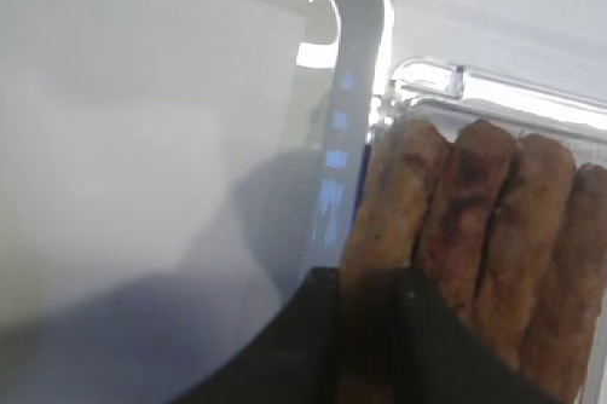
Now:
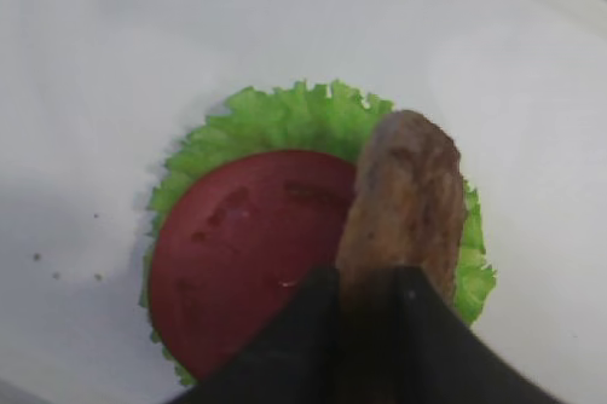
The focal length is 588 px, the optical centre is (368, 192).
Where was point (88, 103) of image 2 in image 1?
out of view
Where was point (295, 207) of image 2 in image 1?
out of view
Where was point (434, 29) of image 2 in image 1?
out of view
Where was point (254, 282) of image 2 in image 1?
out of view
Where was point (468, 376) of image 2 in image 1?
on the gripper
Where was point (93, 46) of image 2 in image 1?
out of view
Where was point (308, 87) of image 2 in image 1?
out of view
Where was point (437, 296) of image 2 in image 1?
on the gripper
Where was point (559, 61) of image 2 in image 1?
out of view
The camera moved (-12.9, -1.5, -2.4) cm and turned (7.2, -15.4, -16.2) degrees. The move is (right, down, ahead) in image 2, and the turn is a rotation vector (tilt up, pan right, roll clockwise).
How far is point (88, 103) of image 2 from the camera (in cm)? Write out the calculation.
Match in image 1: out of view, so can't triangulate
Depth ≈ 21.2 cm
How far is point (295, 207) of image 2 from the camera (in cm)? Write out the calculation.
Match in image 1: out of view, so can't triangulate
Depth ≈ 18.4 cm
